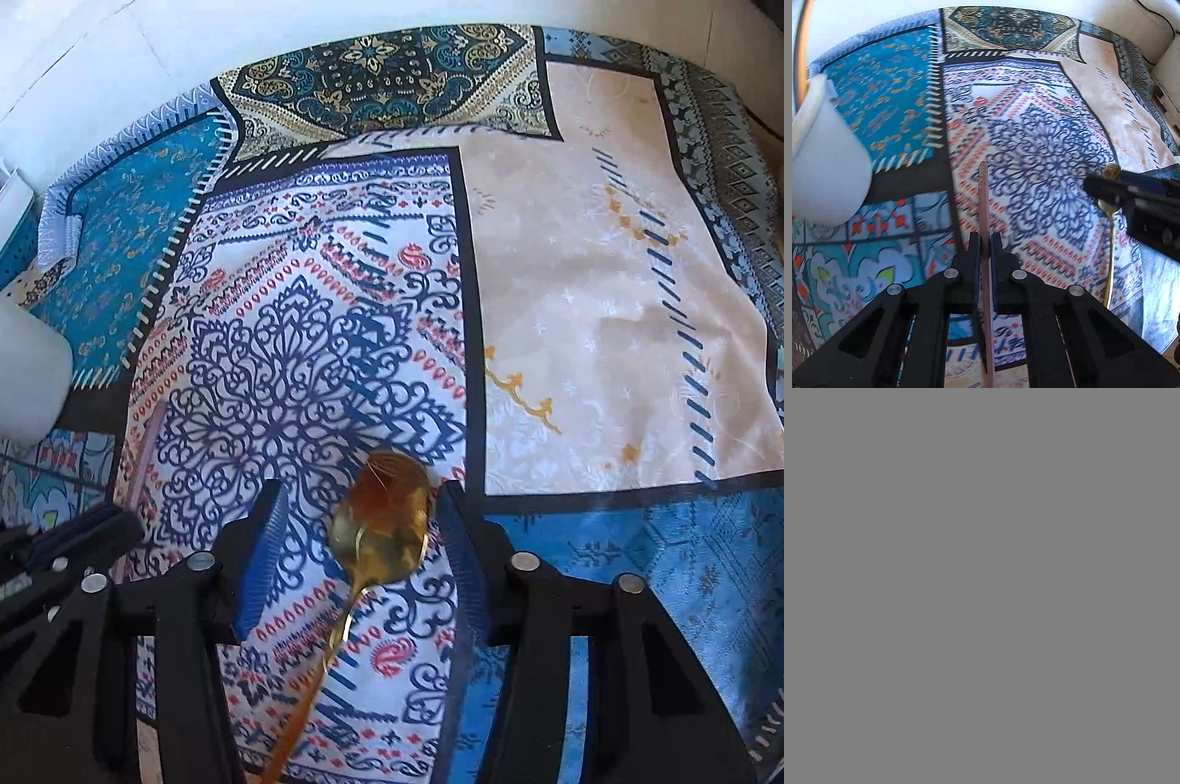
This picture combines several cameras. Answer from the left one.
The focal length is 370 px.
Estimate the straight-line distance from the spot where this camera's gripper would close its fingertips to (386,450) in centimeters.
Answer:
2.0

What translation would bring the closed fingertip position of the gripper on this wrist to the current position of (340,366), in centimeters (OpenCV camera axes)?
(-1.0, -4.9, 2.0)

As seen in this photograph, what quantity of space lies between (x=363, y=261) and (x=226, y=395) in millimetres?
88

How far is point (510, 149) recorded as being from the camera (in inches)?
7.06

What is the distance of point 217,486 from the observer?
0.454ft

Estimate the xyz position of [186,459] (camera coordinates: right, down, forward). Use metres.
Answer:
(-0.090, 0.029, 0.145)

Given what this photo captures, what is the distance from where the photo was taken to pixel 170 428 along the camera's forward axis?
0.497ft

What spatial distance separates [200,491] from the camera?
13.8 centimetres

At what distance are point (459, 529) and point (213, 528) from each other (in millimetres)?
100

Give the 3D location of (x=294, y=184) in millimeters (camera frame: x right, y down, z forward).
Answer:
(-57, -126, 194)

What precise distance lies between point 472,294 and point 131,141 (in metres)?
0.33

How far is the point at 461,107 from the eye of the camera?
8.11 inches

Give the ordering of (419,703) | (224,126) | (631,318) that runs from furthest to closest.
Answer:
1. (224,126)
2. (631,318)
3. (419,703)

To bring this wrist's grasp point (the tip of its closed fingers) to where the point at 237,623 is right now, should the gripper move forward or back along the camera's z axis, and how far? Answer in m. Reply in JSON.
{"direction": "back", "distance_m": 0.066}

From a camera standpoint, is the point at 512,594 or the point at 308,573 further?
the point at 308,573

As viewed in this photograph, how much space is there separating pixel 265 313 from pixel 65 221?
0.30 m

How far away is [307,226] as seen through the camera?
18.0 cm

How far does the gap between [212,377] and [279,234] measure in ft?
0.29

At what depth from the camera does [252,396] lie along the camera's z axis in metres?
0.15

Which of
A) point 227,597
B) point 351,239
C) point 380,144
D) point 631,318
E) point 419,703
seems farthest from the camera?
point 380,144

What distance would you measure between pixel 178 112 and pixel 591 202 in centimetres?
31.3

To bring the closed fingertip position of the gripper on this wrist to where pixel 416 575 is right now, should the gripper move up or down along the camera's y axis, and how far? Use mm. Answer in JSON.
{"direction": "down", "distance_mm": 24}

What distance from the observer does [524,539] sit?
0.12 m

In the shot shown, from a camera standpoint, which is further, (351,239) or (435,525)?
(351,239)

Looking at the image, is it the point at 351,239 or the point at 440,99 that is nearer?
the point at 351,239

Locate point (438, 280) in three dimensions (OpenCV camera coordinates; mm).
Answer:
(21, -48, 156)

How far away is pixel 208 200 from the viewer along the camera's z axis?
21.1cm
